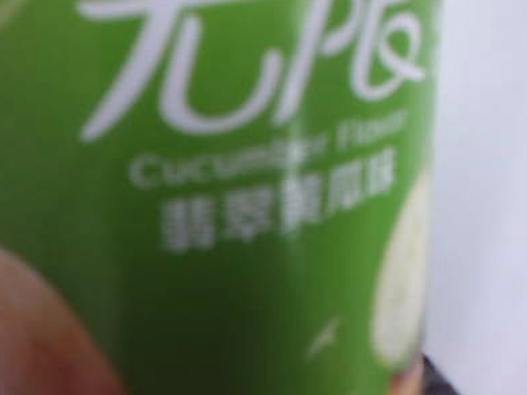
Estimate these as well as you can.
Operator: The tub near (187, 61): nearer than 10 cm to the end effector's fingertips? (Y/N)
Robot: Y
